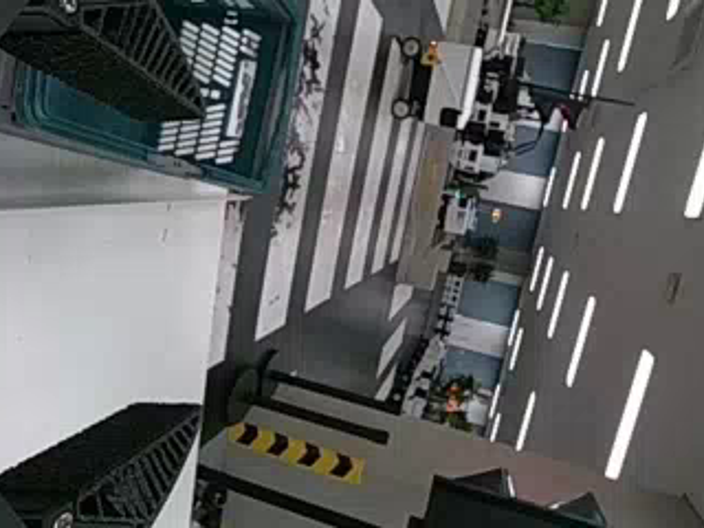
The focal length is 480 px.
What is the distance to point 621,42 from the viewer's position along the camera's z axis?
25.963 feet

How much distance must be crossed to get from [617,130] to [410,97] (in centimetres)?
417.6

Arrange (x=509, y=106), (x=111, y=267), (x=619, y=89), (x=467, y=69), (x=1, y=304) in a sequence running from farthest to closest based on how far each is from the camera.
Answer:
1. (x=509, y=106)
2. (x=619, y=89)
3. (x=467, y=69)
4. (x=111, y=267)
5. (x=1, y=304)

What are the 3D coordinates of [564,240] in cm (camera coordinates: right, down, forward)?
(421.3, -45.9, 916.4)

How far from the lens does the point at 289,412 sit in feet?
8.552

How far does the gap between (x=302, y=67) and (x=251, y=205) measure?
0.804 metres

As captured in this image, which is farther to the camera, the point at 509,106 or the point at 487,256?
the point at 487,256

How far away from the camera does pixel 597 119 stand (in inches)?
339.41

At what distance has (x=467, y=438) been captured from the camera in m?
3.091

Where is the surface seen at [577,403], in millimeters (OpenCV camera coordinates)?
(2734, 1695, 5584)

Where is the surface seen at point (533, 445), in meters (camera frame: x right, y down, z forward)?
(2.912, 2.913, 7.439)

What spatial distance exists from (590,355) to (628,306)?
110.0 centimetres

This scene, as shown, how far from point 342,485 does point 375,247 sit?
110.97 inches

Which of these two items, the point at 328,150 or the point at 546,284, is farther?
the point at 546,284

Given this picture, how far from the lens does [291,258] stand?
3.061 metres

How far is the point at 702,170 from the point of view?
11.699ft

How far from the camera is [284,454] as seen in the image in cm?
265.8

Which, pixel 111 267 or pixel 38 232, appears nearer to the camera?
pixel 38 232

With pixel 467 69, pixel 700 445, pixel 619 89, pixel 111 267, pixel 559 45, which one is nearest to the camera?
pixel 111 267

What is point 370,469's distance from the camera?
2662mm

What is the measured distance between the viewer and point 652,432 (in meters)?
3.450

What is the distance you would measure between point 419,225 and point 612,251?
8.969 feet

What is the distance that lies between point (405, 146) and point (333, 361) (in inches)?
101.19
